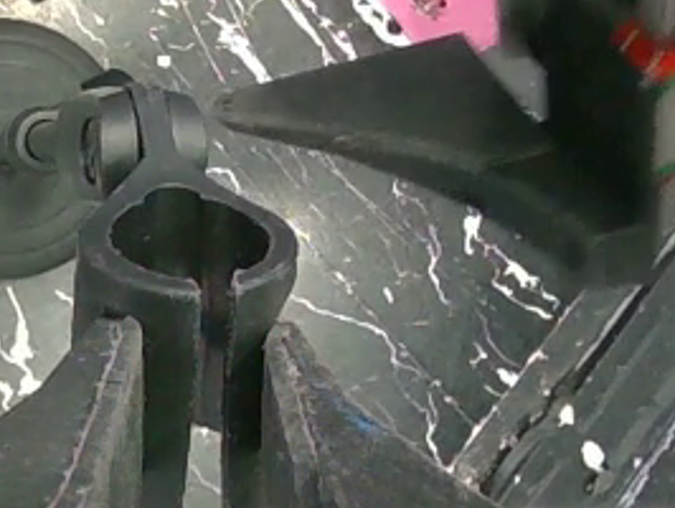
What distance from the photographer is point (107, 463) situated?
8.9 centimetres

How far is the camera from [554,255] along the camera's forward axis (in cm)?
25.0

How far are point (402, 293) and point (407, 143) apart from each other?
10.60 inches

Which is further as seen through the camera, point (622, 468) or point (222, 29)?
point (622, 468)

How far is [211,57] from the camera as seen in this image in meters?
0.48

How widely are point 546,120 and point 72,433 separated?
19.1 centimetres

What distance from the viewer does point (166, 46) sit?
471 millimetres

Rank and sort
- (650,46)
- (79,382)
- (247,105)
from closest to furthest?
(79,382)
(650,46)
(247,105)

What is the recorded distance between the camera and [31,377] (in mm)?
442

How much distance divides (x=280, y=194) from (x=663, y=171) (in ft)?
0.96

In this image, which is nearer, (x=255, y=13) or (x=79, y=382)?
(x=79, y=382)

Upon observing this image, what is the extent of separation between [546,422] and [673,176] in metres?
0.37

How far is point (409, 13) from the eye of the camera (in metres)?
0.52

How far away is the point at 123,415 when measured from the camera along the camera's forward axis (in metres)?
0.10

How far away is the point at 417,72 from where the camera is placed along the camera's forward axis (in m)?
0.29

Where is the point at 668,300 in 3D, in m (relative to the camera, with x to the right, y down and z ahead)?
(0.193, 0.027, 0.613)

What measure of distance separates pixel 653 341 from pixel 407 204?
182 millimetres

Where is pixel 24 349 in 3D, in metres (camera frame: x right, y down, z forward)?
(-0.142, 0.043, 0.440)

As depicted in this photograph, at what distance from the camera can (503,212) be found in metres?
0.26

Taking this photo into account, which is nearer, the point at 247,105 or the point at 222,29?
the point at 247,105

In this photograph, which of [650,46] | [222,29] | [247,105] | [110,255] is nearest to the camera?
[110,255]

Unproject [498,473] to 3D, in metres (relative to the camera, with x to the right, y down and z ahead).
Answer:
(0.086, 0.119, 0.562)
